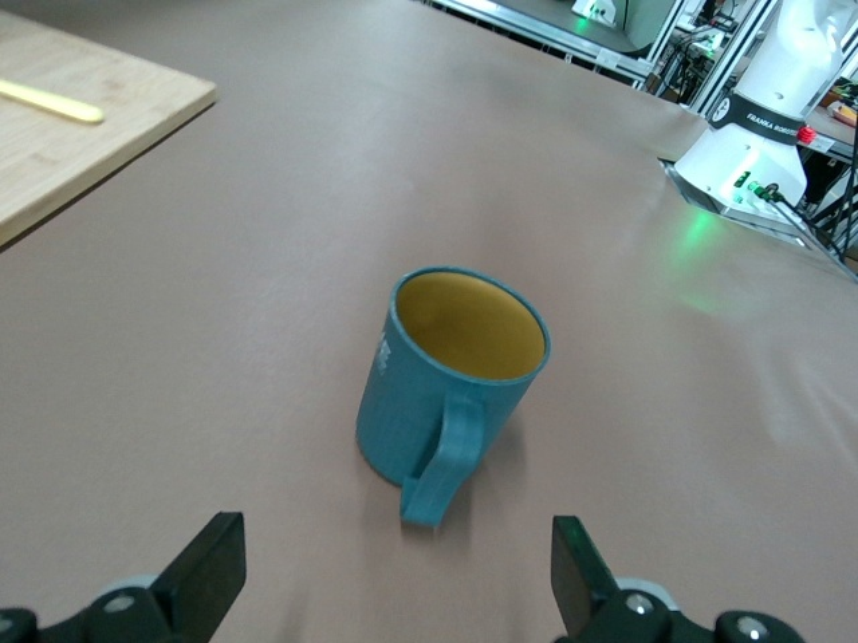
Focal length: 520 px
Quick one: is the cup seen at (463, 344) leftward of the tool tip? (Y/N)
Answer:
N
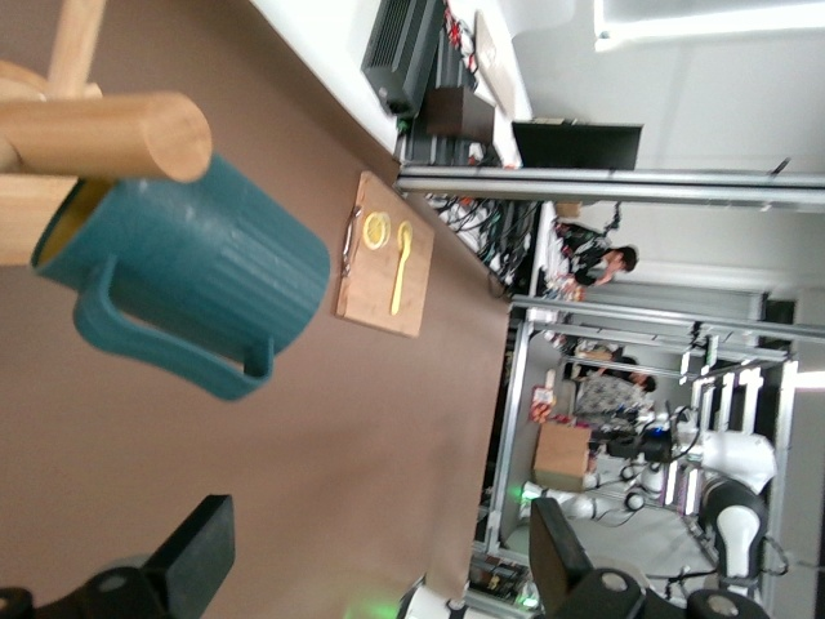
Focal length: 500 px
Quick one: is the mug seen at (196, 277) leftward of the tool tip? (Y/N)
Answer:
Y
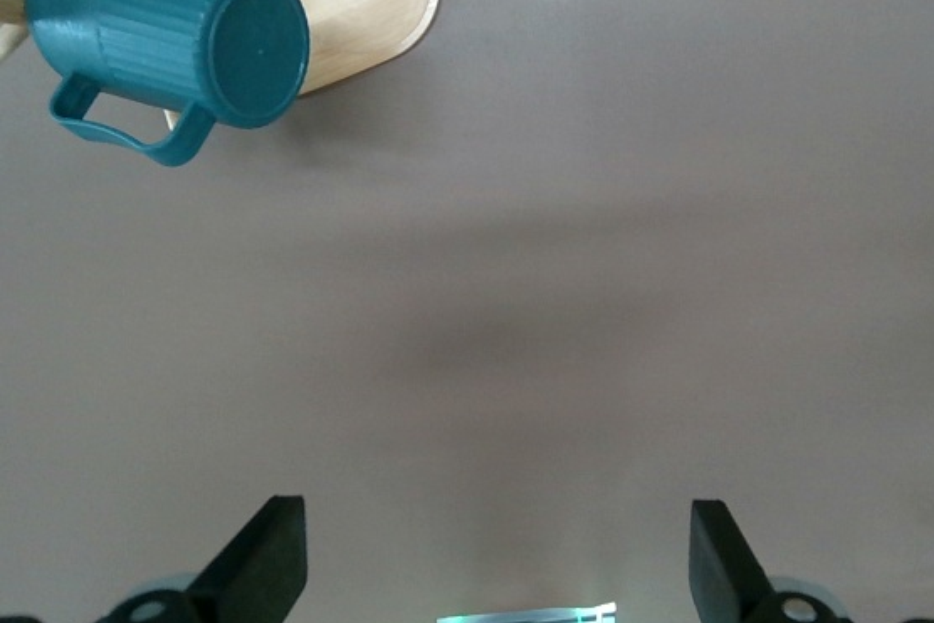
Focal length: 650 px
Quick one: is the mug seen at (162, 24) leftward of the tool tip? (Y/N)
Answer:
Y
